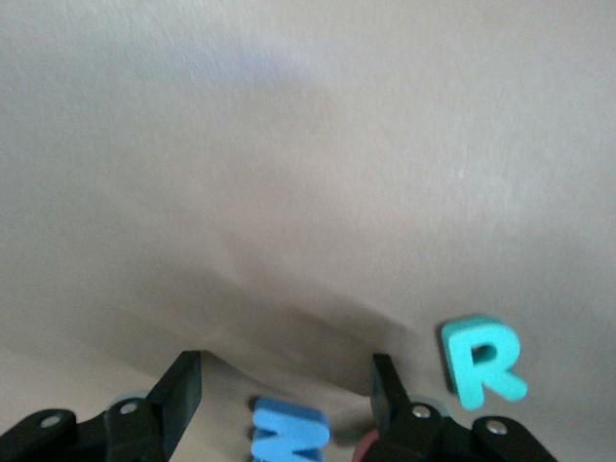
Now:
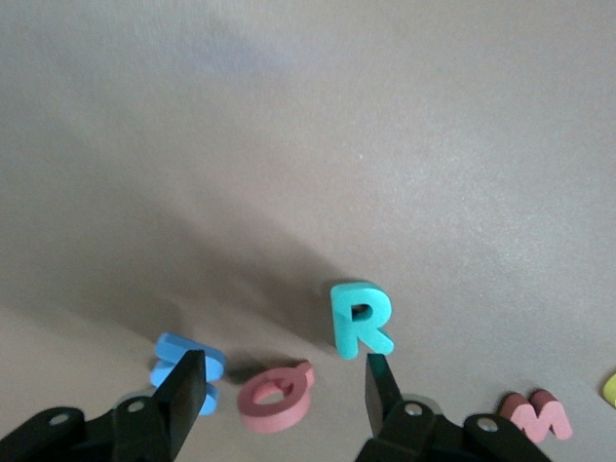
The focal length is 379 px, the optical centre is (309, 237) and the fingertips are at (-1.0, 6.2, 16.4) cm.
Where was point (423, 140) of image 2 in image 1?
[535, 143]
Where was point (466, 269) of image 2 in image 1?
[613, 290]
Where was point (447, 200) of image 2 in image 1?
[575, 209]
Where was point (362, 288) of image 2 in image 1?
[481, 327]
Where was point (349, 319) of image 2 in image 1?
[469, 362]
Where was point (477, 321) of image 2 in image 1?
out of view
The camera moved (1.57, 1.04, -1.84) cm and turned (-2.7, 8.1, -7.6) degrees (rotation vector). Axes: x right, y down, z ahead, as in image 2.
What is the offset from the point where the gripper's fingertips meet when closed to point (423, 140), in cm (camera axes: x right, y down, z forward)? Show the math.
In image 1: (535, 143)
Lens distortion: small
Without the rotation = (535, 143) rotated by (2.7, -8.1, 7.6) degrees = (480, 157)
Disparity in x = 480 - 423 = 57 px
Pixels from centre = 480 - 309 = 171 px
Depth = (focal length · move right - pixels from centre · move ahead) / disparity = (379 · 1.57 - 171 · (-1.84)) / 57 = (595.03 - (-314.64)) / 57 = 909.67 / 57 = 16.0 cm
Right of the camera = (x - centre x) · depth / focal length = (423 - 309) · 16.0 / 379 = 4.8 cm
Down from the camera = (y - centre y) · depth / focal length = (140 - 237) · 16.0 / 379 = -4.1 cm
From the fingertips = (right, down, depth) - fingertips = (4.8, -4.1, 16.0) - (-1.0, 6.2, 16.4) = (5.8, -10.3, -0.4) cm
Would the fingertips close on that exact spot? no
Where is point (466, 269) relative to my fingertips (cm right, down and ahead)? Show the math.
In image 1: (613, 290)
Lens distortion: small
Without the rotation = (613, 290) rotated by (2.7, -8.1, 7.6) degrees = (525, 300)
Disparity in x = 525 - 466 = 59 px
Pixels from centre = 525 - 309 = 216 px
Depth = (focal length · move right - pixels from centre · move ahead) / disparity = (379 · 1.57 - 216 · (-1.84)) / 59 = (595.03 - (-397.44)) / 59 = 992.47 / 59 = 16.8 cm
Right of the camera = (x - centre x) · depth / focal length = (466 - 309) · 16.8 / 379 = 7.0 cm
Down from the camera = (y - centre y) · depth / focal length = (269 - 237) · 16.8 / 379 = 1.4 cm
From the fingertips = (right, down, depth) - fingertips = (7.0, 1.4, 16.8) - (-1.0, 6.2, 16.4) = (8.0, -4.8, 0.4) cm
Would the fingertips close on that exact spot? no
